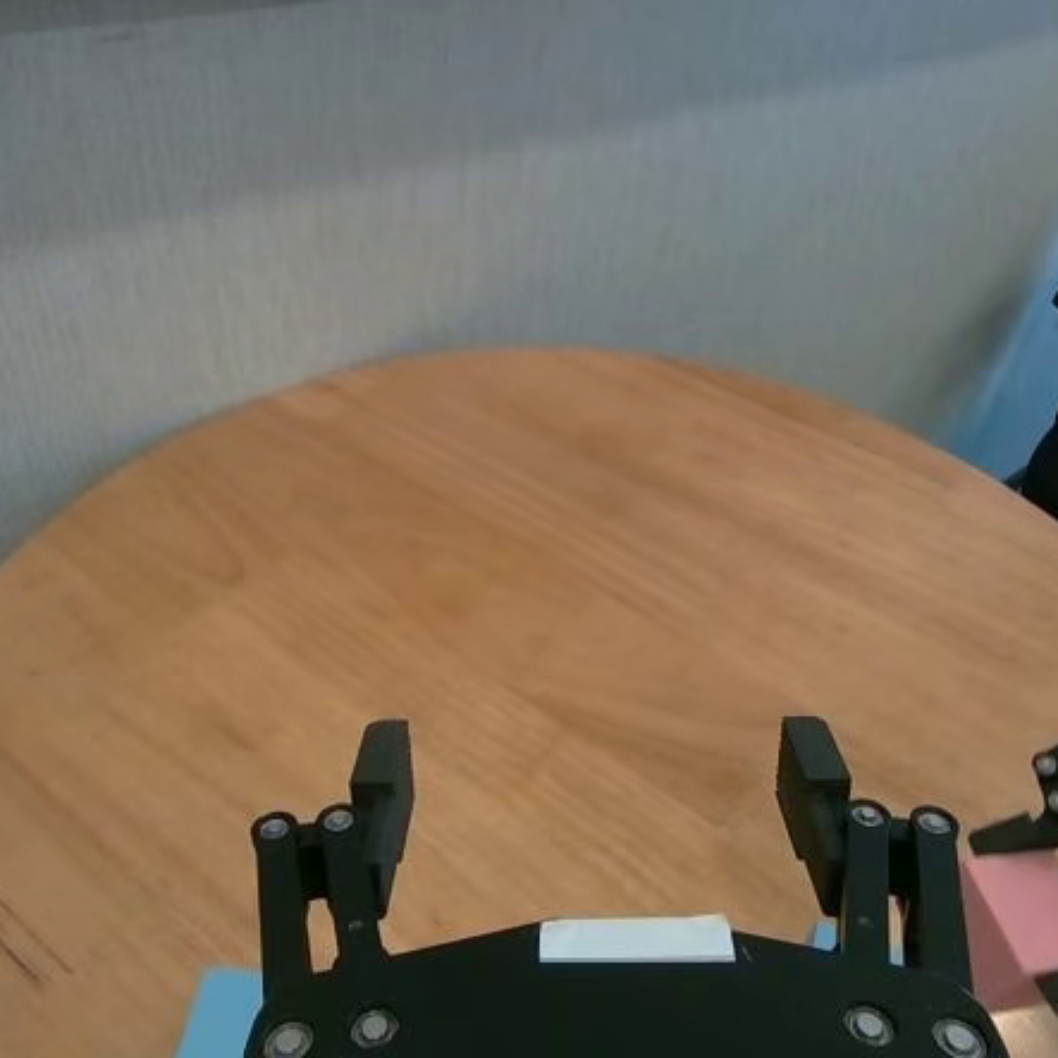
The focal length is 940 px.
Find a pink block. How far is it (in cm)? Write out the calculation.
Location: (1035, 925)
Opposite edges: (1030, 853), (1045, 974)
Span in the image = √((1045 - 1030)² + (974 - 853)²) = 122 px
Actual span ≈ 3.1 cm
Distance from the camera = focal length · actual span / span in the image = 940 · 3.1 / 122 = 23.9 cm
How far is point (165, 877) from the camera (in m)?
0.331
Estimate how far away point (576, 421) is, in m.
0.555
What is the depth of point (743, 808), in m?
0.370
